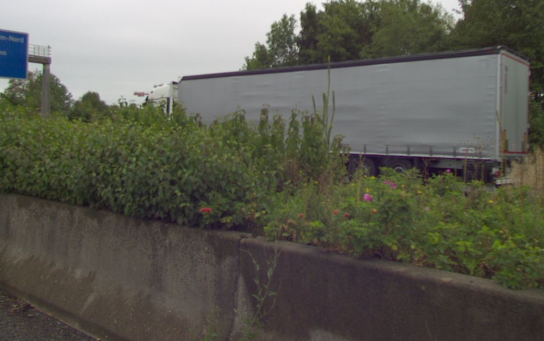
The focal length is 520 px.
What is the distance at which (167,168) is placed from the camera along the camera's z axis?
3.94 metres

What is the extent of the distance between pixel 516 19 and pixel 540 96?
14.5 m

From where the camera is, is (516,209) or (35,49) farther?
(35,49)

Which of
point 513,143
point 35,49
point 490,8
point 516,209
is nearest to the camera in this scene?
point 516,209

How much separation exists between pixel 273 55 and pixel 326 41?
20.2 feet

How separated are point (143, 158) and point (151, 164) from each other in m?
0.55

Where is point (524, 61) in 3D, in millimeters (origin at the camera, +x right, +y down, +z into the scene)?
(6485, -2698, 13201)

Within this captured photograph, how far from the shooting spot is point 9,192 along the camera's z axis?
17.5 feet

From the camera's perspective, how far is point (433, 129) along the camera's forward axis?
14.8 meters

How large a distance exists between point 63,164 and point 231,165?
1.97 meters

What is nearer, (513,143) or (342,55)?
(513,143)

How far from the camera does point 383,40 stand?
101ft

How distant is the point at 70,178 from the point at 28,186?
21.1 inches

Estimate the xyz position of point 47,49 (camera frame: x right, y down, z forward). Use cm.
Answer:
(-2150, -1124, 4947)

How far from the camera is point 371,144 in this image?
16247 mm

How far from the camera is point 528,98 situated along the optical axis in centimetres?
1317

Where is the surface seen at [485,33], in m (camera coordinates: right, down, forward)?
(10.69, -6.62, 25.55)

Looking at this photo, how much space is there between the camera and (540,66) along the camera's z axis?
1297cm

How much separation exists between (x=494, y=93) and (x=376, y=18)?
2599 centimetres

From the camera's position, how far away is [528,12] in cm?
2560

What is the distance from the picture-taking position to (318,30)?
128ft

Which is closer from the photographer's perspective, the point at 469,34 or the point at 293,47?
the point at 469,34

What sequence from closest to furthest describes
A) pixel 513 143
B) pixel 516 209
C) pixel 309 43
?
pixel 516 209, pixel 513 143, pixel 309 43
